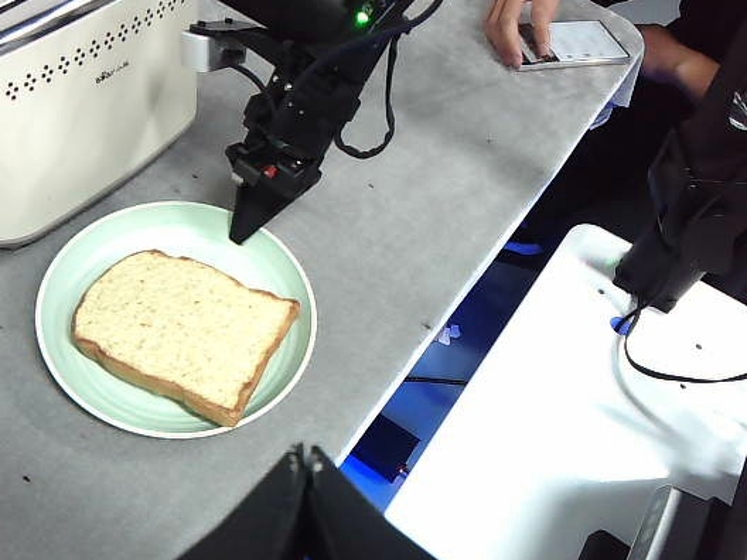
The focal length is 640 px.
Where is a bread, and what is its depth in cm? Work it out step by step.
Location: (173, 325)
Opposite edges: (92, 284), (265, 366)
Span in pixels = √((265 - 92)² + (366 - 284)²) = 191 px
Physical span ≈ 14.2 cm
Distance = focal length · physical span / span in pixels = 640 · 14.2 / 191 = 47.6 cm
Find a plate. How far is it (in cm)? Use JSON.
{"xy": [183, 229], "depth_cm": 51.9}
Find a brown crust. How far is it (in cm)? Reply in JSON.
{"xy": [224, 415], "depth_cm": 42.5}
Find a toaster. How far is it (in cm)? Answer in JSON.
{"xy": [6, 109], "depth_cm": 39.6}
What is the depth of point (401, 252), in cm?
56.4
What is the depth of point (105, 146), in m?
0.491
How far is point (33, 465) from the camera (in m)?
0.418
